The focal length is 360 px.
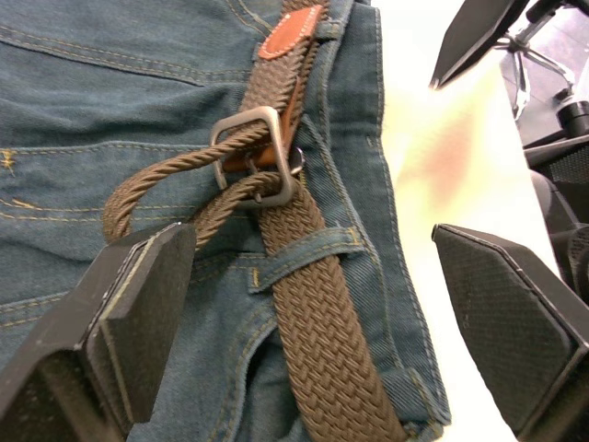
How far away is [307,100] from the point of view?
185 mm

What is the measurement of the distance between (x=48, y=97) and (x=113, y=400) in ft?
0.627

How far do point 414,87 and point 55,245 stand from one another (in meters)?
0.235

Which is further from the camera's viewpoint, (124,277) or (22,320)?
(22,320)

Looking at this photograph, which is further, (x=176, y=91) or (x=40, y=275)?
(x=176, y=91)

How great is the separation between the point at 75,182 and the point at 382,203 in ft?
0.496

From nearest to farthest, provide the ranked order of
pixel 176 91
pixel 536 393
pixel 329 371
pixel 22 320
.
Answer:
pixel 536 393 < pixel 329 371 < pixel 22 320 < pixel 176 91

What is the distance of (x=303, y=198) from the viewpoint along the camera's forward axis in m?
0.153

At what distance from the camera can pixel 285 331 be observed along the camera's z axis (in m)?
0.132

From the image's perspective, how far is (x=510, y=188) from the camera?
0.229 metres

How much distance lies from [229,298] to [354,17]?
0.566ft

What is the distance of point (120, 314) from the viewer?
0.195 feet

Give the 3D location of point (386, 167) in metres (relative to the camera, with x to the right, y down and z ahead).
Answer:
(0.051, -0.028, 0.195)

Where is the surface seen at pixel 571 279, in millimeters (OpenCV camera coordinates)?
(246, 53, 312)

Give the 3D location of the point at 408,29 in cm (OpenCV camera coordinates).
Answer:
(8.9, -14.5, 27.4)

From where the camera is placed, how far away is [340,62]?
0.203m

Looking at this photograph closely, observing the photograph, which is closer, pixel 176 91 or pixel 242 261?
pixel 242 261

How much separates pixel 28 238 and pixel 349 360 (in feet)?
0.488

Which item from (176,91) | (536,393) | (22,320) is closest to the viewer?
(536,393)

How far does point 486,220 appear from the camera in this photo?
0.216m

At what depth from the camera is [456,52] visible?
0.152m

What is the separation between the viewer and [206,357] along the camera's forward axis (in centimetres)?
14.9

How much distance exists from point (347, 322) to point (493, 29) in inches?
5.08
